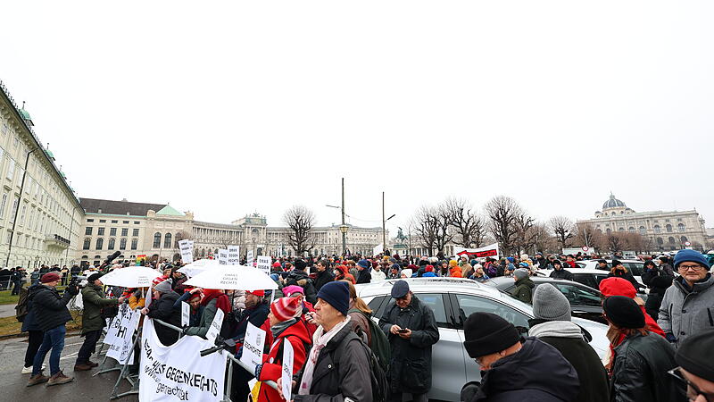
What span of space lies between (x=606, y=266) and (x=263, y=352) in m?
12.9

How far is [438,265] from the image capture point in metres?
16.6

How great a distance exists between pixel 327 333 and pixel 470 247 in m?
44.3

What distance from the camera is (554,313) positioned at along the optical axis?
284cm

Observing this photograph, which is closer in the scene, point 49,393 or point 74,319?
point 49,393

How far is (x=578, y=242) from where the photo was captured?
7731cm

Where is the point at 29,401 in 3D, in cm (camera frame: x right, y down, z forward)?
(-585, 358, 581)

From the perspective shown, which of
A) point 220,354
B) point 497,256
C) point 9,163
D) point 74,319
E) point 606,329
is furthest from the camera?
point 9,163

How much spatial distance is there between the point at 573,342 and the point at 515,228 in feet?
138

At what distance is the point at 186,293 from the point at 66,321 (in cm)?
296

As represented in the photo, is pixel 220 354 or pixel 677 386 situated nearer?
pixel 677 386

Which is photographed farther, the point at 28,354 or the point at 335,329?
the point at 28,354

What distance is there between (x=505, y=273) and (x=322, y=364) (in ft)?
44.4

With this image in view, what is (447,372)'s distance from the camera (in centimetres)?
475

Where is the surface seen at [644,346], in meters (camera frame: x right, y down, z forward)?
(2.19, 1.10, 2.47)

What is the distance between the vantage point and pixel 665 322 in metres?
4.42

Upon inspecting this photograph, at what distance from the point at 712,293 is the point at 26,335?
16.7 m

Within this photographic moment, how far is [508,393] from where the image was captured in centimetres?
170

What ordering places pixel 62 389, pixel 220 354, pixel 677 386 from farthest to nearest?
pixel 62 389 > pixel 220 354 > pixel 677 386

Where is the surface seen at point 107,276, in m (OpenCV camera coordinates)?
(-5.88, 1.78, 7.68)

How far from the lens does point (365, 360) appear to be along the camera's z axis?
243cm

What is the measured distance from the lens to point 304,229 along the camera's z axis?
5472 cm

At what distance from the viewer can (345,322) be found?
2.65m
